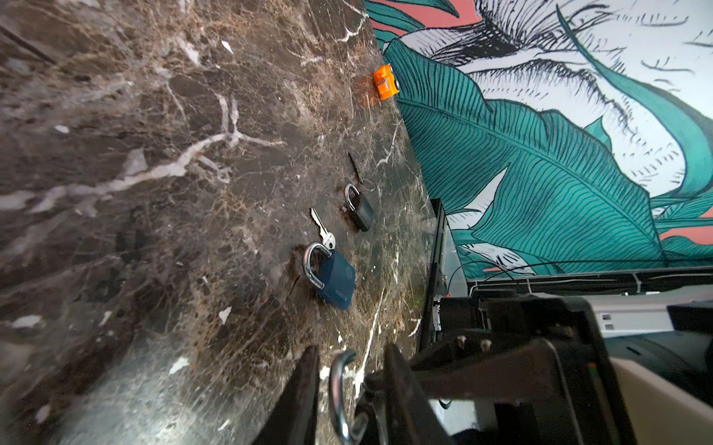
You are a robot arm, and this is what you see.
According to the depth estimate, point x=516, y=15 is 43 cm from the camera.
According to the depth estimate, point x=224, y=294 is 14 cm from the camera.
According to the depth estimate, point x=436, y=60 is 50 cm from the camera.
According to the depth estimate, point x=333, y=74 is 29 cm from the camera.
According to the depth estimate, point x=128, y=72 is 12 cm from the camera.
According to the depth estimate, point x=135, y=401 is 10 cm from the camera.
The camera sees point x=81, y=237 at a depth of 10 cm.
